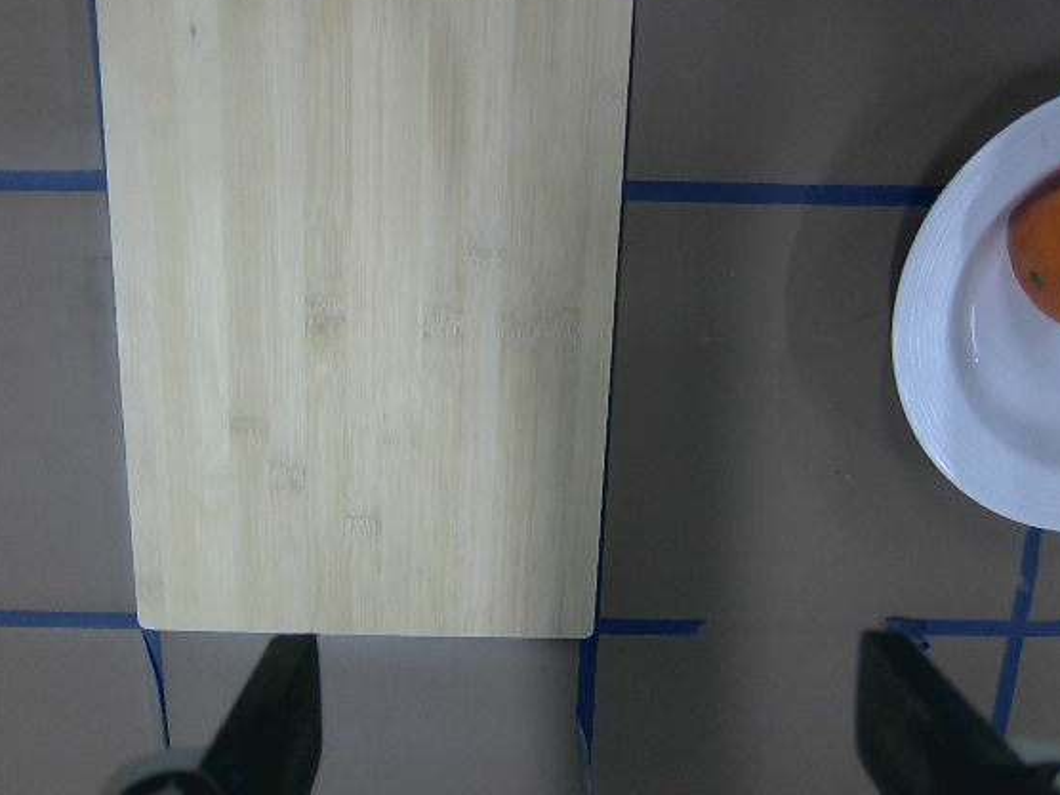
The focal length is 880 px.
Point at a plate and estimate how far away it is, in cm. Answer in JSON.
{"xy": [1009, 393], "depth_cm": 44.7}
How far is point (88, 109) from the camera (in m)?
0.42
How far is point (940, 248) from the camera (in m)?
0.41
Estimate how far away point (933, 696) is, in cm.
12.3
